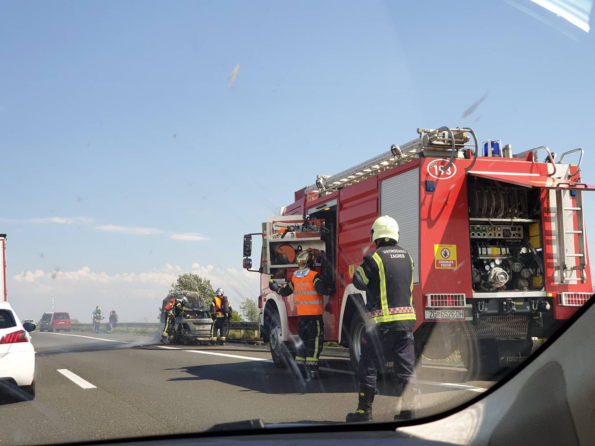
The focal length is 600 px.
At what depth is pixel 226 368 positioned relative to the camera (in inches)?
414

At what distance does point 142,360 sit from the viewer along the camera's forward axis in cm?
1245

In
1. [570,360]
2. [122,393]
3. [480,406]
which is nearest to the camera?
[570,360]

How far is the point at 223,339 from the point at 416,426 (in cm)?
1576

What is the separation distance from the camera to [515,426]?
9.15ft

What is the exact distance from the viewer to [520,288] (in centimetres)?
732

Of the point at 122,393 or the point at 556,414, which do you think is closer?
the point at 556,414

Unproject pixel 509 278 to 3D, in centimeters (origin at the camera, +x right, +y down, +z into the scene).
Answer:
(256, 67, 728)

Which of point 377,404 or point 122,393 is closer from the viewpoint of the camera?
point 377,404

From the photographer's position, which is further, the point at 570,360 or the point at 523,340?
the point at 523,340

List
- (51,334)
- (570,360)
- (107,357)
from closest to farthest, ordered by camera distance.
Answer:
(570,360), (107,357), (51,334)

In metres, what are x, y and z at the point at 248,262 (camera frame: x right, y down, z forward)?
(-0.96, 0.76, 11.64)

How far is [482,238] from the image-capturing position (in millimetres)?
7457

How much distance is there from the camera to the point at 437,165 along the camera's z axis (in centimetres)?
727

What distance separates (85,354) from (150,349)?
1.80 metres

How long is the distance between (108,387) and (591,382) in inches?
283

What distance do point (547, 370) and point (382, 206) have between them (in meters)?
5.43

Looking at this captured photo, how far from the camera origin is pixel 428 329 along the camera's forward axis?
706cm

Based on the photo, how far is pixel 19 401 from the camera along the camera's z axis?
24.1 ft

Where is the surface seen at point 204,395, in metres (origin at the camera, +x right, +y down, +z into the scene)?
(-1.11, 2.08, 7.21)

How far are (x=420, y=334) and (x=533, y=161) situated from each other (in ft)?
8.57

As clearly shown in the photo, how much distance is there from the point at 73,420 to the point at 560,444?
189 inches

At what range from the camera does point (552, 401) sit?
8.53 ft
